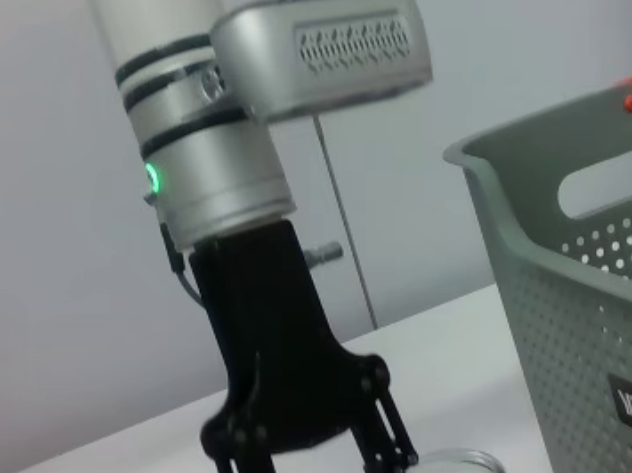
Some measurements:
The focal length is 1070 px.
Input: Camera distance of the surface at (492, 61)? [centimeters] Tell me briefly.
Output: The depth of the surface at (492, 61) is 93.3 cm.
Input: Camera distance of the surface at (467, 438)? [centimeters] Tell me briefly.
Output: The depth of the surface at (467, 438) is 67.6 cm.
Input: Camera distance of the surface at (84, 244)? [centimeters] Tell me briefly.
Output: The depth of the surface at (84, 244) is 88.2 cm.
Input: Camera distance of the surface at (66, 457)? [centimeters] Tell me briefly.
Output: The depth of the surface at (66, 457) is 85.3 cm.
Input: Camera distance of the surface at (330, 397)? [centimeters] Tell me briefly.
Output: The depth of the surface at (330, 397) is 48.6 cm.
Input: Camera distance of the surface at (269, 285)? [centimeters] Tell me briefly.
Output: The depth of the surface at (269, 285) is 47.7 cm.
